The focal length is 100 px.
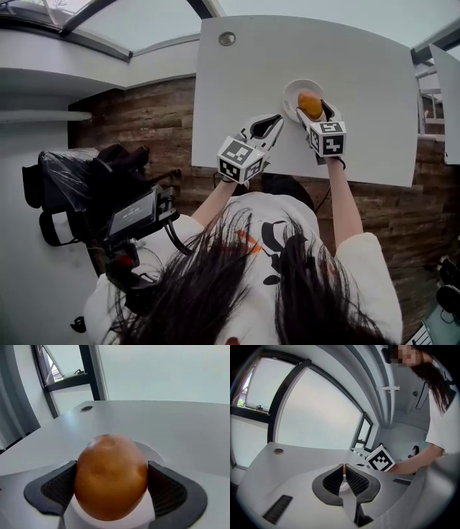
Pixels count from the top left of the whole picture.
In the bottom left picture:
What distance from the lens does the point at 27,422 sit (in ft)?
3.914

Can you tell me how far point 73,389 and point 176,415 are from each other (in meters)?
1.016

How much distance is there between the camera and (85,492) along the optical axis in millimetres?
73

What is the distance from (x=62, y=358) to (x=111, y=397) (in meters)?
0.838

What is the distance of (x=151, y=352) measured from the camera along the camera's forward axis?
0.480m

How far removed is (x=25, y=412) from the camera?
44.95 inches

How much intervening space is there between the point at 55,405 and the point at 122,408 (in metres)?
1.303

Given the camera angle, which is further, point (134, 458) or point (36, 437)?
point (36, 437)

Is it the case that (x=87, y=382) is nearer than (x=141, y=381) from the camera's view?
No

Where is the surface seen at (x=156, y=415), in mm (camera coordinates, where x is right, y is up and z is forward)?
(135, 65, 300)

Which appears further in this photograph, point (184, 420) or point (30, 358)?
point (30, 358)

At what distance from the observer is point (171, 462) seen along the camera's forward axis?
0.164m

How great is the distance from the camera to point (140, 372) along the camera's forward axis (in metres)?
0.604

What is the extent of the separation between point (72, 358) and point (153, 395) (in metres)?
0.961

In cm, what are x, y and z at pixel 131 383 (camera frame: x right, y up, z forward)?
(13.8, 41.2, 68.9)

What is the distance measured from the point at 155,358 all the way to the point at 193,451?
65.8 cm

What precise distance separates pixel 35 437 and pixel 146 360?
0.773m

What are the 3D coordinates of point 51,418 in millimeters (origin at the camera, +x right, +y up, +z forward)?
(-968, 234, 1300)

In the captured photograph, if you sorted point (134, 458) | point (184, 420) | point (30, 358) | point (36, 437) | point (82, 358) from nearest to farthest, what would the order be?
1. point (134, 458)
2. point (184, 420)
3. point (36, 437)
4. point (82, 358)
5. point (30, 358)

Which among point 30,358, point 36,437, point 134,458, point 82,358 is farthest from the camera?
point 30,358

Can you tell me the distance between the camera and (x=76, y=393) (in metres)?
0.946

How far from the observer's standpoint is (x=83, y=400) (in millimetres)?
968

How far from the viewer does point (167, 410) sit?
1.028ft
